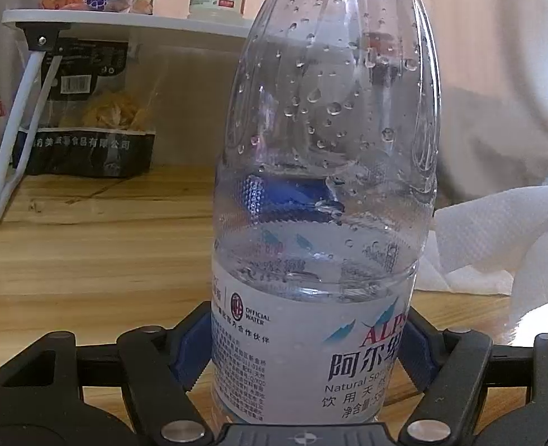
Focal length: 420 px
* **small white folding shelf position in the image:** x=126, y=22
* **the spot at pixel x=428, y=405 depth estimate (centimeters):** 6.7
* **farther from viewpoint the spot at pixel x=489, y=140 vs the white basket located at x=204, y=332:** Not in view
